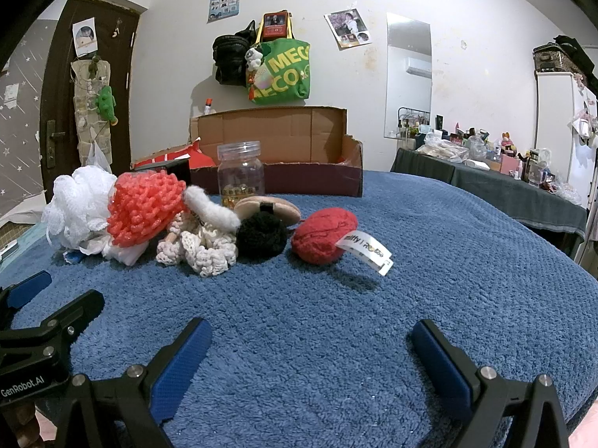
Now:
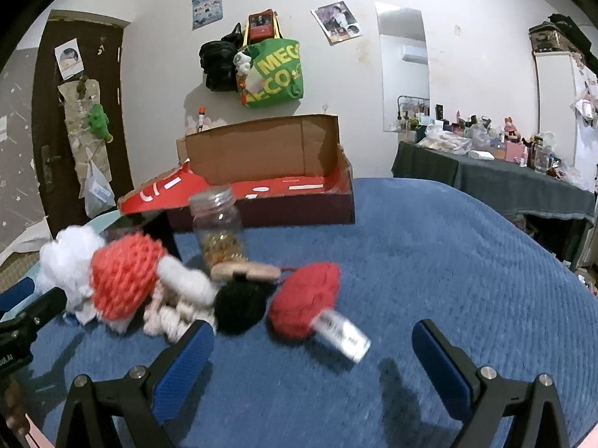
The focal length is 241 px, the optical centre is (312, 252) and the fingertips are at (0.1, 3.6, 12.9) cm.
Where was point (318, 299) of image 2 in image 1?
[343, 225]
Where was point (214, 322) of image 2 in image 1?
[234, 250]
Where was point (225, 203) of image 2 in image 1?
[252, 152]
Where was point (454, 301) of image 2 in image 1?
[458, 253]
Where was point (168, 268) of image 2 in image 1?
[196, 191]
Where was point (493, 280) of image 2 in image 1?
[491, 245]
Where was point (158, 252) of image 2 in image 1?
[182, 188]
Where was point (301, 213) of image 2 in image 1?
[313, 182]
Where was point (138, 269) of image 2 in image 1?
[163, 195]
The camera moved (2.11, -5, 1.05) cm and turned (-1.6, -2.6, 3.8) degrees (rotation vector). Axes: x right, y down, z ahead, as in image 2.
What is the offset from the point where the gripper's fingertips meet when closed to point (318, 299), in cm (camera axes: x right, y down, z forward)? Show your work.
Match in image 1: (343, 225)
Lens distortion: small
Without the rotation = (343, 225) rotated by (1.6, 2.6, -3.8) degrees = (352, 216)
Shift in y = 216 − 299 = -83 px
Pixels from centre = 216 − 252 = -36 px
Depth = (focal length × move down − pixels from centre × move ahead) / shift = (241 × (-5) − (-36) × 1.05) / (-83) = (-1205 − (-37.8)) / (-83) = -1167.2 / (-83) = 14.1 cm
Right of the camera = (x − centre x) × depth / focal length = (318 − 312) × 14.1 / 241 = 0.4 cm
Down from the camera = (y − centre y) × depth / focal length = (299 − 252) × 14.1 / 241 = 2.7 cm
From the fingertips = (right, down, depth) − fingertips = (0.4, 2.7, 14.1) − (0.1, 3.6, 12.9) = (0.3, -0.9, 1.2) cm
Between the fingers? maybe
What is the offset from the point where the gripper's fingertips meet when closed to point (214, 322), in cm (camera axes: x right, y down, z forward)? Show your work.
Match in image 1: (234, 250)
Lens distortion: too large to triangulate
Depth ≈ 14.6 cm
Right of the camera ≈ -6.5 cm
Down from the camera ≈ 4.7 cm
From the fingertips = (right, down, depth) − fingertips = (-6.5, 4.7, 14.6) − (0.1, 3.6, 12.9) = (-6.6, 1.1, 1.7) cm
Between the fingers? no
